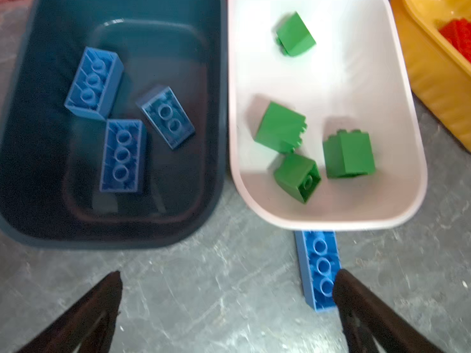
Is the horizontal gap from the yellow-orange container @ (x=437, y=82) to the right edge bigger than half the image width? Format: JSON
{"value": "no"}
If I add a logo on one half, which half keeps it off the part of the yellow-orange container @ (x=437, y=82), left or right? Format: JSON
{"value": "left"}
